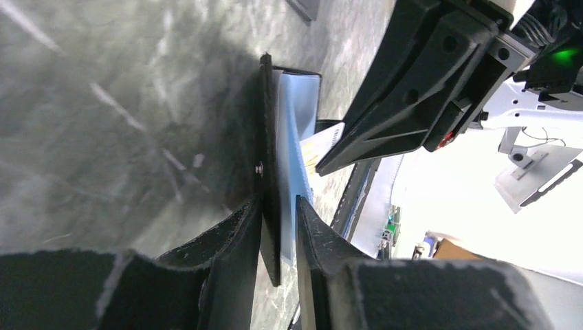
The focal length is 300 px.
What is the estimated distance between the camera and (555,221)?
5.206 ft

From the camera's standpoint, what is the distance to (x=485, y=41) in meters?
0.141

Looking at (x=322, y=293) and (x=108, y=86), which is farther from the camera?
(x=108, y=86)

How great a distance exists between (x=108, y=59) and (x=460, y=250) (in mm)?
2678

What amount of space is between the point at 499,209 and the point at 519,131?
1.096m

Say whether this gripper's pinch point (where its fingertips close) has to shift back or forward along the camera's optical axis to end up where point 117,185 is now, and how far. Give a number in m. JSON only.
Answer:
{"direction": "back", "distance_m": 0.031}

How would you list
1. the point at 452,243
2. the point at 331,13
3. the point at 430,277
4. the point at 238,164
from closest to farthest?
1. the point at 430,277
2. the point at 238,164
3. the point at 331,13
4. the point at 452,243

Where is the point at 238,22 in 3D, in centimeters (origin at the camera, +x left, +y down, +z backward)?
(2.8, -7.7, -15.7)

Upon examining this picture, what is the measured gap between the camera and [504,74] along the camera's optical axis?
158mm

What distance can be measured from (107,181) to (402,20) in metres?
0.166

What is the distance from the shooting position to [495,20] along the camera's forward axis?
0.146 metres

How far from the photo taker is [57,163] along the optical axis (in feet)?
0.321

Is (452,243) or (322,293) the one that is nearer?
(322,293)

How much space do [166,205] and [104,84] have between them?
0.201 feet

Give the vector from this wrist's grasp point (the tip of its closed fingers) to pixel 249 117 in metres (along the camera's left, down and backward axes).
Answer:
(0.019, -0.048, -0.035)

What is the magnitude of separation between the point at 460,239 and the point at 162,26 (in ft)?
8.526

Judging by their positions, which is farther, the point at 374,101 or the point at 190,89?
the point at 374,101

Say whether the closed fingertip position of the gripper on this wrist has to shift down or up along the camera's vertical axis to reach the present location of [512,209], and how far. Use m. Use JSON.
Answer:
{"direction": "down", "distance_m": 0.086}

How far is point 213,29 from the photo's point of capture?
5.64 inches

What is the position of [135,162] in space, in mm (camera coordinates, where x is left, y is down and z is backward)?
(65, -2, -123)

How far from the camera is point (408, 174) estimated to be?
836 millimetres

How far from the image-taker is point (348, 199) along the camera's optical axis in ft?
1.425

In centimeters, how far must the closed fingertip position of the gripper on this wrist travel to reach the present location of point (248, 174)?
5.5

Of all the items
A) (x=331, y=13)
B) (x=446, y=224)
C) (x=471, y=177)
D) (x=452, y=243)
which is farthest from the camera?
(x=452, y=243)

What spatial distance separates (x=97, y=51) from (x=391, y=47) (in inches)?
5.83

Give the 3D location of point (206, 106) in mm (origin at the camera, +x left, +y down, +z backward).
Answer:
(43, -31, -151)

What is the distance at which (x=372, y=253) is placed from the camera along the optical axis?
0.810m
